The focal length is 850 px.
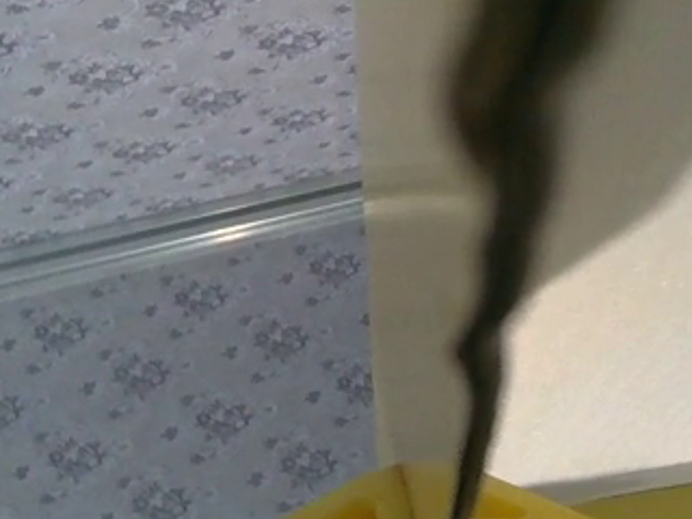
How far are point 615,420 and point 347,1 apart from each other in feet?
1.486

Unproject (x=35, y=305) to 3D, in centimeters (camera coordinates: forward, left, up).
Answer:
(82.1, 28.8, -4.2)

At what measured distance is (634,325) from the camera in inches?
5.31

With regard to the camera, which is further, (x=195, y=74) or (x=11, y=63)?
(x=195, y=74)

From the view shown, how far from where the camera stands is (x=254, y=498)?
0.761 meters

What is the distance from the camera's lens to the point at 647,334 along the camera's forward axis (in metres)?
0.138

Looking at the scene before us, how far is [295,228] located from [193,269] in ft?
0.343

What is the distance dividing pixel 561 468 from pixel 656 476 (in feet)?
0.087

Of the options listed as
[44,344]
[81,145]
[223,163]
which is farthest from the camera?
[44,344]

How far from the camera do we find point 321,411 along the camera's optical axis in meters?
0.784

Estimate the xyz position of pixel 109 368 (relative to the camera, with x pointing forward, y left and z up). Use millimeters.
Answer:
(801, 214, -98)

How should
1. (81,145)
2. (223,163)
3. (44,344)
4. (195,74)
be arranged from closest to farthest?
1. (195,74)
2. (81,145)
3. (223,163)
4. (44,344)

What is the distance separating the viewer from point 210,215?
0.821 metres

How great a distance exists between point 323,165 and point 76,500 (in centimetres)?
36.4

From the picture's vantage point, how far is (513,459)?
178 mm

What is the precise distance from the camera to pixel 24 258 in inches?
31.82

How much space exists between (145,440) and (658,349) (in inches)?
27.28

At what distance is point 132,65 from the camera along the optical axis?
58.1 cm

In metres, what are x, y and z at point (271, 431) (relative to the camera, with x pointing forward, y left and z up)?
(0.779, 0.065, -0.153)

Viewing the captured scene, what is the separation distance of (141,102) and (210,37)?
0.288 ft

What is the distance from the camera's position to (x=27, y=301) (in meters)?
0.823

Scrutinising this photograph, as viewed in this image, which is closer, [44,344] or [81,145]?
[81,145]

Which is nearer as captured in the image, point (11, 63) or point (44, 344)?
point (11, 63)
